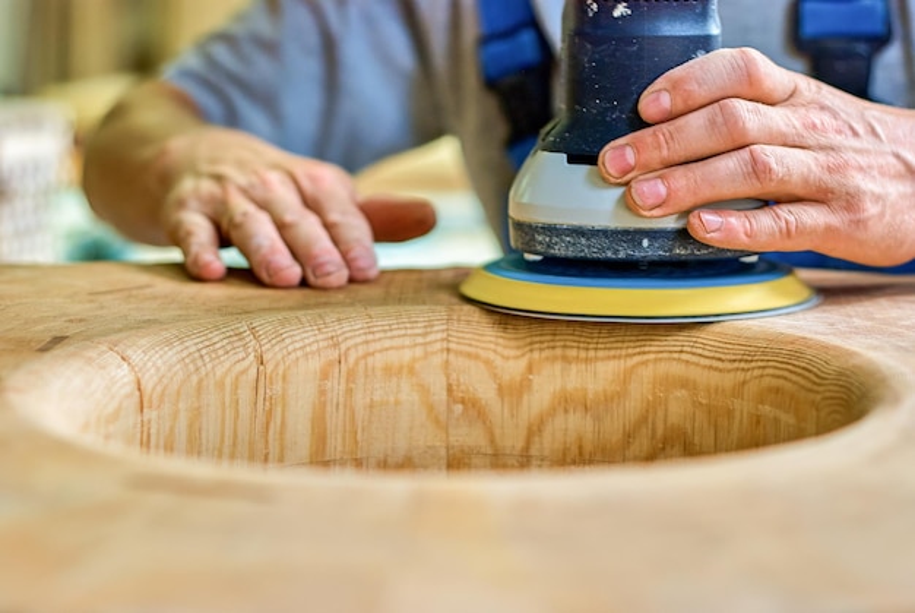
the sander base plate len = 15.0 centimeters
measured depth of the sander base plate = 77.0 centimeters
